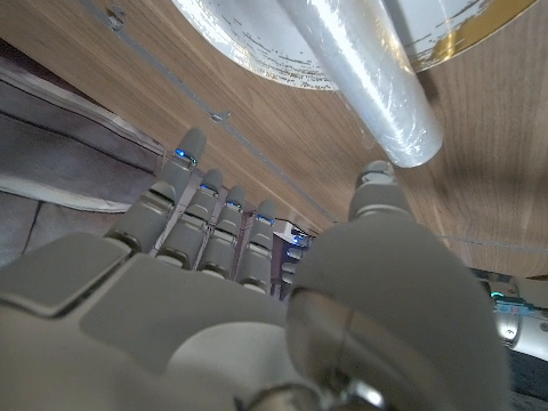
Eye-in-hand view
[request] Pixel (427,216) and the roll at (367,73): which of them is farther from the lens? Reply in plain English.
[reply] Of pixel (427,216) and the roll at (367,73), the more remote from the camera is pixel (427,216).
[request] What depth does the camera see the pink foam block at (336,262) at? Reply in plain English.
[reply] I can't answer that: there isn't a pink foam block in the photo.
